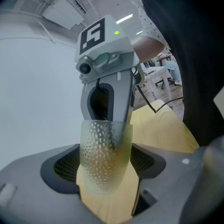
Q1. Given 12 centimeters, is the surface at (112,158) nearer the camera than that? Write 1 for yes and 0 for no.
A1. 1

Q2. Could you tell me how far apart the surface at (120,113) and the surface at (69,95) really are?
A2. 61.3 centimeters

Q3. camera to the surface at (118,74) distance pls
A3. 8.1 centimeters

